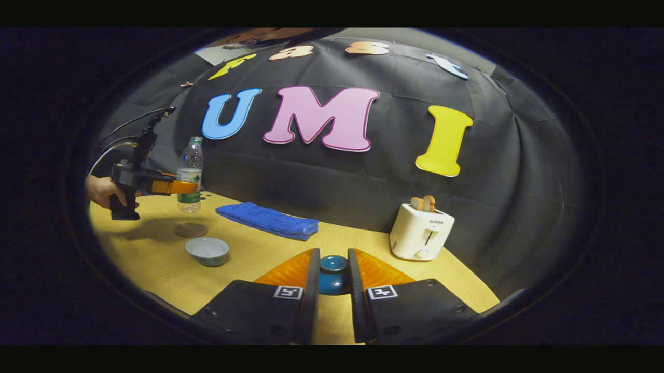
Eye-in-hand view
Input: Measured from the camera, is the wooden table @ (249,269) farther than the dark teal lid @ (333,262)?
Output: yes
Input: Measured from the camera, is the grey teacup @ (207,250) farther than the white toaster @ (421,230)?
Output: no
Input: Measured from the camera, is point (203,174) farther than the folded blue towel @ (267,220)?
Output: yes
